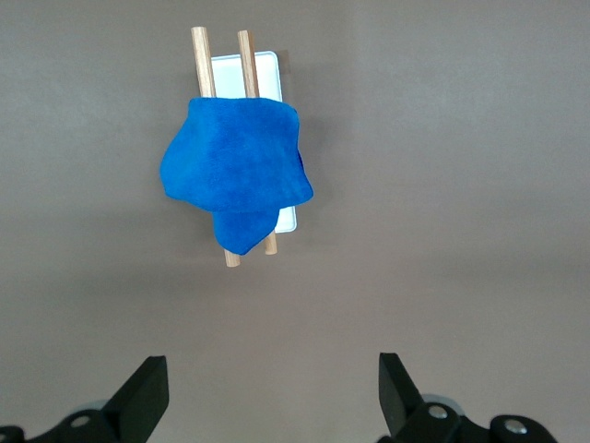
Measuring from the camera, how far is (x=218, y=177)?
35.7 centimetres

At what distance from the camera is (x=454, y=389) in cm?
58.2

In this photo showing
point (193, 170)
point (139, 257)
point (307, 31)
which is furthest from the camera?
point (139, 257)

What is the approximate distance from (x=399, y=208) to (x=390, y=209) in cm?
1.3

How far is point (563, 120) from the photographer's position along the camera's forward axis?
0.49m

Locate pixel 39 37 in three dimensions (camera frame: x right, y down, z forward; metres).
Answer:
(-0.331, -0.240, 0.454)

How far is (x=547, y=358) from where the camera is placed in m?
0.57

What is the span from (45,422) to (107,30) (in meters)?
0.60

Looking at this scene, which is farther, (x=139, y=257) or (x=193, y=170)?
(x=139, y=257)

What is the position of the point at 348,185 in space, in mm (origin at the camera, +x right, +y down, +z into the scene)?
(72, -57, 504)

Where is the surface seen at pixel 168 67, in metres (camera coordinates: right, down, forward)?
(-0.170, -0.207, 0.465)

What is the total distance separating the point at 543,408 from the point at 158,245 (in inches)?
26.72

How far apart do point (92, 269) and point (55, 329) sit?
11.8 cm

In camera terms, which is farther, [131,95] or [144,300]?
[144,300]

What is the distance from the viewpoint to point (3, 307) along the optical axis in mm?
531

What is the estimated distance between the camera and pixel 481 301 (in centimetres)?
54.9

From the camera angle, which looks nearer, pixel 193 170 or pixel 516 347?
pixel 193 170

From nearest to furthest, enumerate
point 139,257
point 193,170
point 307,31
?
point 193,170 → point 307,31 → point 139,257

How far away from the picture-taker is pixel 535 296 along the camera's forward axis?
1.801ft

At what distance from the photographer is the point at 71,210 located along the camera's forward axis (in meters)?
0.50

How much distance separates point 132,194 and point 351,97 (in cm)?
33.1

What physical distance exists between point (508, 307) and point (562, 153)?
240 mm

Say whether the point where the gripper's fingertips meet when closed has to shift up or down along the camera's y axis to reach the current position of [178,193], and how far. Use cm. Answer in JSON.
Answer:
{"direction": "up", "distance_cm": 9.7}

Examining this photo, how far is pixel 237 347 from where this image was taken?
0.56m

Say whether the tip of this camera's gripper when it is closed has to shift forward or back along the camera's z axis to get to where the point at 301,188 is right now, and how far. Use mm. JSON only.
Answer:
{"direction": "forward", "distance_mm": 267}

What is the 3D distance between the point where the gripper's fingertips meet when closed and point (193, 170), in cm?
25.3

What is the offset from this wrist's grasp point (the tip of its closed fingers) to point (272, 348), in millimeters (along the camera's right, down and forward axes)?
(-29, 130, 394)
